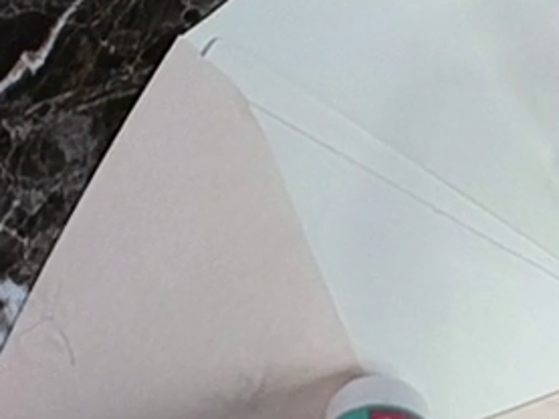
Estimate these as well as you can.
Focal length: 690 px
<question>What's the z-distance of point (97, 93) from the camera?</question>
<answer>Its depth is about 140 mm.</answer>
<question>How far is point (120, 77) located from point (305, 137)?</question>
<answer>~41 mm</answer>
<question>How far does point (164, 99) lie from the point of view of this shot?</question>
<answer>142 mm, roughly.</answer>
<question>what is distance of point (519, 119) to the camera</question>
<answer>Estimated at 156 mm.</answer>
<question>What's the distance from my viewpoint to point (499, 327)?</question>
<answer>The camera is 147 mm from point (499, 327).</answer>
